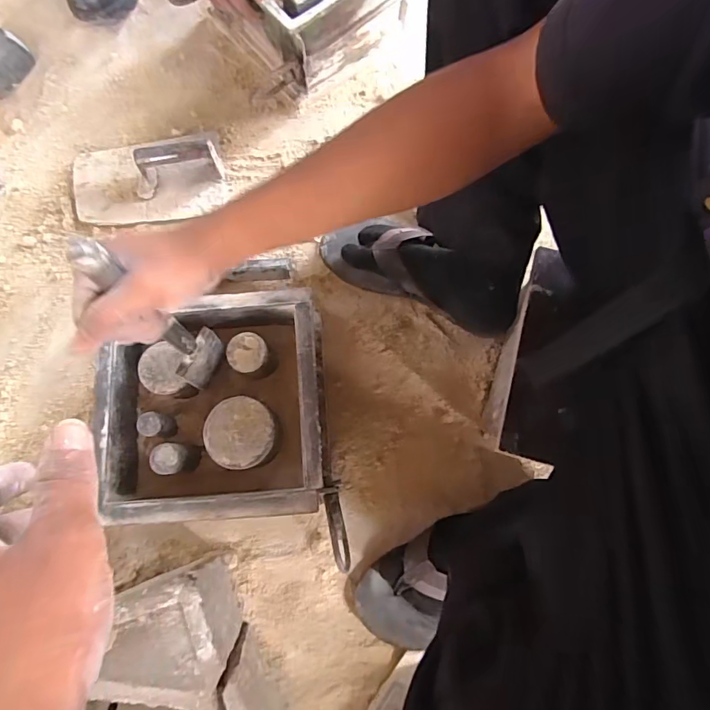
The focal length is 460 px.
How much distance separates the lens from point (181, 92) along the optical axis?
0.702 m

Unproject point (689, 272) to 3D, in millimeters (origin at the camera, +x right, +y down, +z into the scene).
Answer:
(208, -52, 300)

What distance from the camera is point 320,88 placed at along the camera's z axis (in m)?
0.703

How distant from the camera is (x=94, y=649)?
4.97 inches

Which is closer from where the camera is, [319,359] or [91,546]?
[91,546]

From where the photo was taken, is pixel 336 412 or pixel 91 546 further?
pixel 336 412

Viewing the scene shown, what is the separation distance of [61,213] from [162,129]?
0.652ft

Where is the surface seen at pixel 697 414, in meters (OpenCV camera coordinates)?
(0.212, 0.036, 0.302)

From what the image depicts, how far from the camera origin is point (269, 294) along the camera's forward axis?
509mm

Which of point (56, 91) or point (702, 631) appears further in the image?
point (56, 91)

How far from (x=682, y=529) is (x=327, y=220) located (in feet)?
0.970

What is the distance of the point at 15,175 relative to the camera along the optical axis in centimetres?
67.4

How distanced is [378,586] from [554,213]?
1.468ft

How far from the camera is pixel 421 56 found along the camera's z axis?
0.736 metres

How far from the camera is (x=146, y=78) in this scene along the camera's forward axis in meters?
0.699

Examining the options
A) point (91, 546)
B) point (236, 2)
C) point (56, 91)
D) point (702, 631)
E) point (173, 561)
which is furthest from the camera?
point (56, 91)

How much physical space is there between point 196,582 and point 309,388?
0.230 metres

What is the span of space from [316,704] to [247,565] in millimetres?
169

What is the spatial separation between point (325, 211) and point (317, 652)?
50.2 cm

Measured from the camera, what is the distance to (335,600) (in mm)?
562

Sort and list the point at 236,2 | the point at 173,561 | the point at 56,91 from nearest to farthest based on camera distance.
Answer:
the point at 173,561 → the point at 236,2 → the point at 56,91

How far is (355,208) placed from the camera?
1.120 feet

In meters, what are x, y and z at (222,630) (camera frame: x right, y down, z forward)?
(-0.138, 0.285, 0.483)
